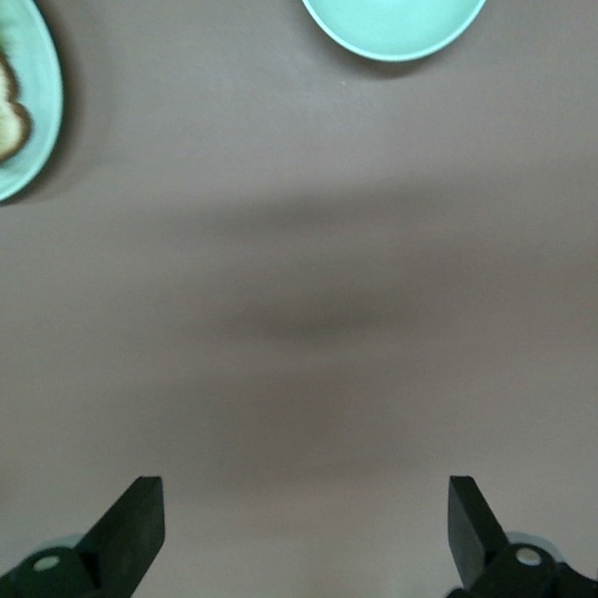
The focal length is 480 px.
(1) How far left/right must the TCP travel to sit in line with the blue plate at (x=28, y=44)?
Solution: Left 8.5 inches.
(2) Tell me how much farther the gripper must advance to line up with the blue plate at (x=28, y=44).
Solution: 8.1 inches.
